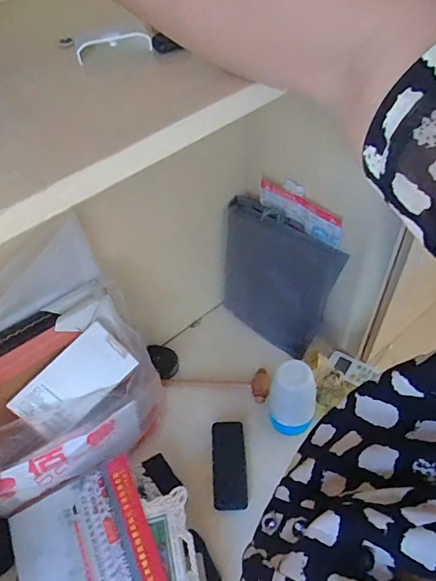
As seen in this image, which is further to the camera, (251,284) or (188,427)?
(251,284)

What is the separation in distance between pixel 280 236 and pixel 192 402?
343mm

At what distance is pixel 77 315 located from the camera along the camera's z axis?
0.637 m

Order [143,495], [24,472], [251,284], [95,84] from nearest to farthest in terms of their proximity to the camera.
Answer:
[95,84]
[24,472]
[143,495]
[251,284]

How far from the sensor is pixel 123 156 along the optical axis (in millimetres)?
255

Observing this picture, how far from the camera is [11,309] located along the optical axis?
59.7cm

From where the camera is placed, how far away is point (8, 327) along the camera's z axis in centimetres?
61.3

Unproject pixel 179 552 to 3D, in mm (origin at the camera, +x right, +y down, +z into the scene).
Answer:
(-53, 358, 564)

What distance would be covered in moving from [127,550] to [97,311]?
1.131 ft

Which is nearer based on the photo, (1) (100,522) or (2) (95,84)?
(2) (95,84)

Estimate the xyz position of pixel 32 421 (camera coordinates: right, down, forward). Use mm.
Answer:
(-273, 193, 617)

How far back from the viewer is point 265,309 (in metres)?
0.885

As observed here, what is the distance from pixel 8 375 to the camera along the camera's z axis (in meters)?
0.608

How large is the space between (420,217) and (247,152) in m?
0.553

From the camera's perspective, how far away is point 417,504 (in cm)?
20.4

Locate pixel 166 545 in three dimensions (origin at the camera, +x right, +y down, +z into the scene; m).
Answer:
(-0.071, 0.354, 0.572)

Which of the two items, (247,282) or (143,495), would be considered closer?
(143,495)

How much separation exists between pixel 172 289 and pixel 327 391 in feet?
1.244

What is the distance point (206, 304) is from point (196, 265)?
0.090m

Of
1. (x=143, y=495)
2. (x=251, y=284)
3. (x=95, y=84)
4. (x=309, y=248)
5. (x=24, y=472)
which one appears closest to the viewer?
(x=95, y=84)

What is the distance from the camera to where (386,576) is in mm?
203

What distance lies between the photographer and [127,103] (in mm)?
376

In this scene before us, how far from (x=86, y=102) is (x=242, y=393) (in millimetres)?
591
